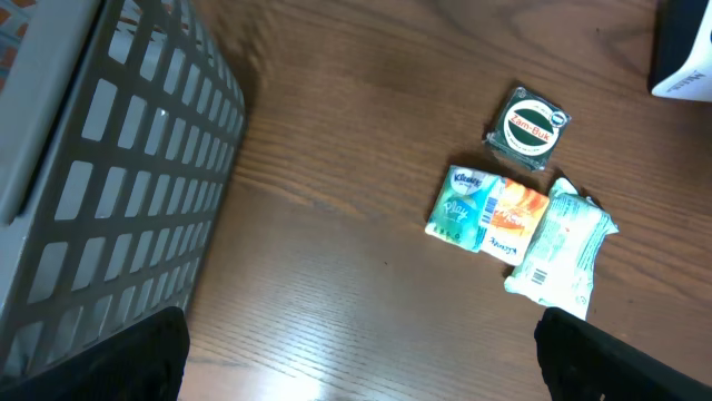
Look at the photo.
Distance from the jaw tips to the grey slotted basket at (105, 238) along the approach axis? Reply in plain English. The grey slotted basket at (105, 238) lies ahead of the gripper tips, along the gripper axis, by 8.9 cm.
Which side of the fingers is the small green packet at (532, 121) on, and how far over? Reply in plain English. The sideways correction needed to align the end effector with the small green packet at (532, 121) is 17.3 cm right.
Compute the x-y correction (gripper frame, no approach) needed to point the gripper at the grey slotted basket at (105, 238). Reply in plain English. The alignment correction needed for the grey slotted basket at (105, 238) in the gripper's frame is 13.3 cm left and 2.9 cm down.
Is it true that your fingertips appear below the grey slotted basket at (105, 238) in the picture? Yes.
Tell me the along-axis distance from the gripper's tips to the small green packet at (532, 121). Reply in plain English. To be level with the small green packet at (532, 121), the gripper must still advance 28.5 cm.
